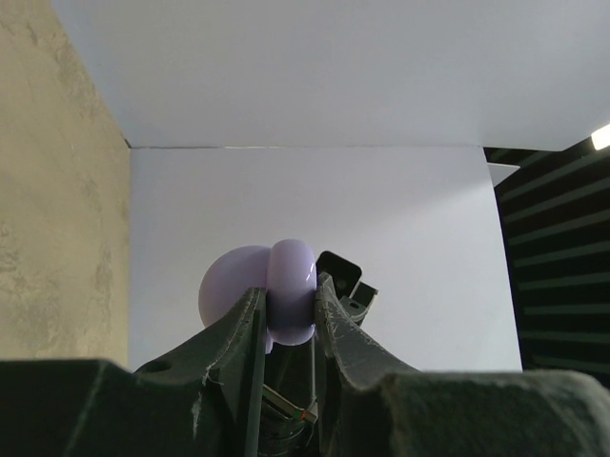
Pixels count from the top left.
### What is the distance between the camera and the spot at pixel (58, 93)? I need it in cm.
Around 45.0cm.

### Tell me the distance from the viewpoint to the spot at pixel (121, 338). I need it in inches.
Around 25.9in.

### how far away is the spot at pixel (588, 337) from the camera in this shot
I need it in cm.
Around 196.0cm.

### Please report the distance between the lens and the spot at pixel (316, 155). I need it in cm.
Around 93.7cm.

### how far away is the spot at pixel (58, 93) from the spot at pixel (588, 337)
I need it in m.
Around 2.462m.

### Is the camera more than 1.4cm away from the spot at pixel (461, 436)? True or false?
True.

